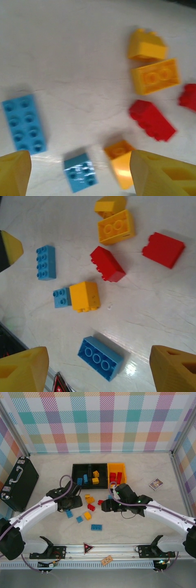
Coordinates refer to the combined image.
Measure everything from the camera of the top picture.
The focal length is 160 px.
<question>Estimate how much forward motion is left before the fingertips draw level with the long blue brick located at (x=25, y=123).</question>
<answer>7.0 centimetres</answer>
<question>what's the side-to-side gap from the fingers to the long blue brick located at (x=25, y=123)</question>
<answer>5.6 centimetres to the left</answer>
